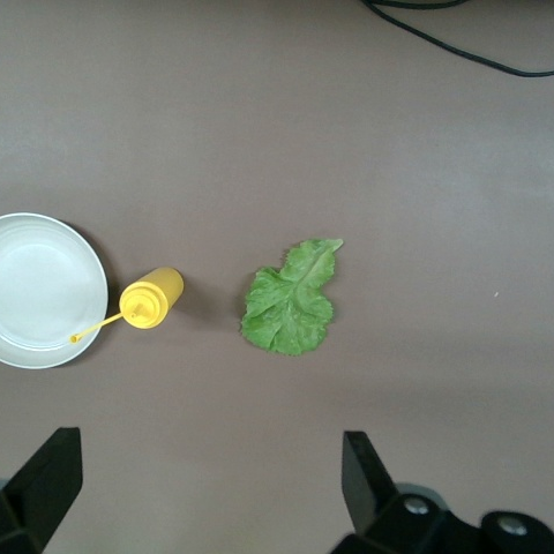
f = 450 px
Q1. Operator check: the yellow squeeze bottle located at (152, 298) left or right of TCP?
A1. left

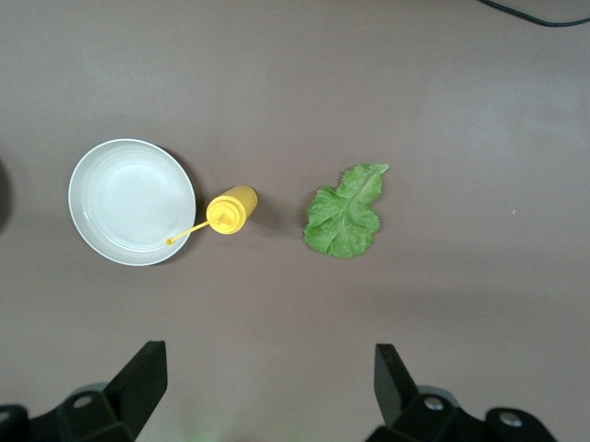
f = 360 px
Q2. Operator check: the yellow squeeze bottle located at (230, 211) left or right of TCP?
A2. left

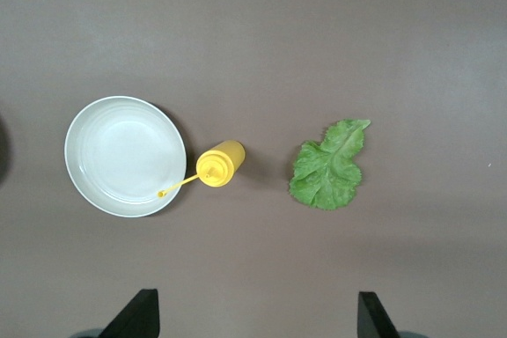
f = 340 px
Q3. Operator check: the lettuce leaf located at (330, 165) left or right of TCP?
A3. right

